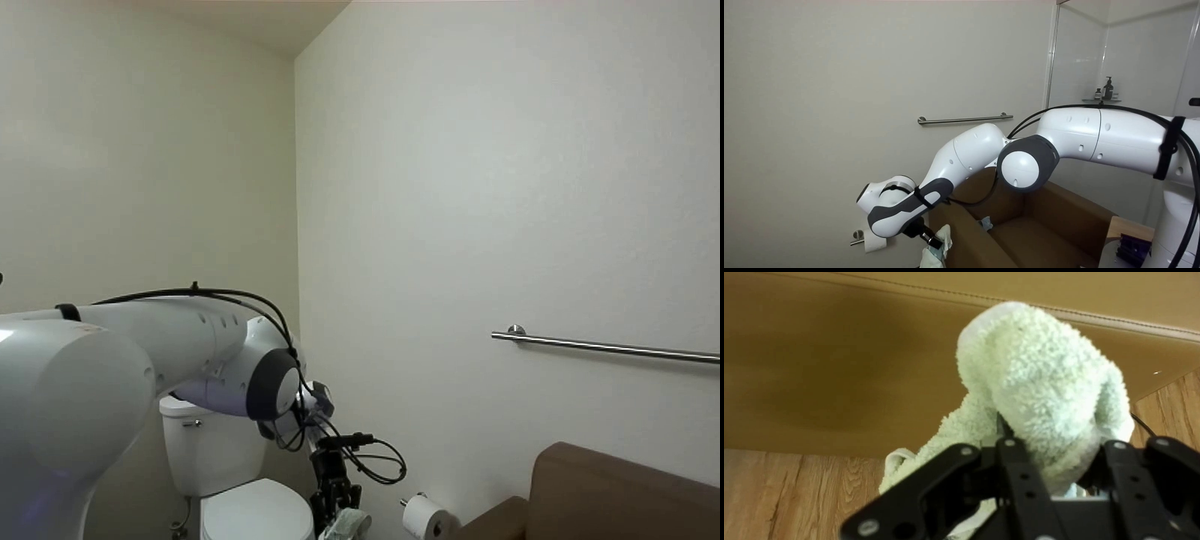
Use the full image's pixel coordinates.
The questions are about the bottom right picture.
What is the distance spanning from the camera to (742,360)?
30.6 centimetres

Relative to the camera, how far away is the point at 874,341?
27.2cm

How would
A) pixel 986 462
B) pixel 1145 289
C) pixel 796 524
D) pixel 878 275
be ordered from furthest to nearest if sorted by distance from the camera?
pixel 796 524, pixel 1145 289, pixel 878 275, pixel 986 462

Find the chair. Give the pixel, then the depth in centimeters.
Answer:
[828, 359], 30.2 centimeters

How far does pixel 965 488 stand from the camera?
12.0 cm

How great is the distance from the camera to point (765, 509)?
69.2 cm

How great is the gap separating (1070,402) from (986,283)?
0.481 feet

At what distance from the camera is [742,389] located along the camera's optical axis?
367mm

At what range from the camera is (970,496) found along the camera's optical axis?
12.4 cm

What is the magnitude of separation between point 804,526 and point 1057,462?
732 millimetres

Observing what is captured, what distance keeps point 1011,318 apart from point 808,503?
731 millimetres

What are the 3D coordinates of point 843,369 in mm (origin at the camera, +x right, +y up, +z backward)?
(-121, 38, -318)

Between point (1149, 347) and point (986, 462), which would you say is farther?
point (1149, 347)

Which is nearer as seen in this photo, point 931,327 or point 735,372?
point 931,327

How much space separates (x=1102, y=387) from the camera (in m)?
0.13

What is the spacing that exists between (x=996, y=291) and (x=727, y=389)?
33.6 centimetres

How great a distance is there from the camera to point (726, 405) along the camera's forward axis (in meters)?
0.41

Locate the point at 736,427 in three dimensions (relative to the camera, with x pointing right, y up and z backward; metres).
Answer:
(-0.355, -0.033, -0.500)
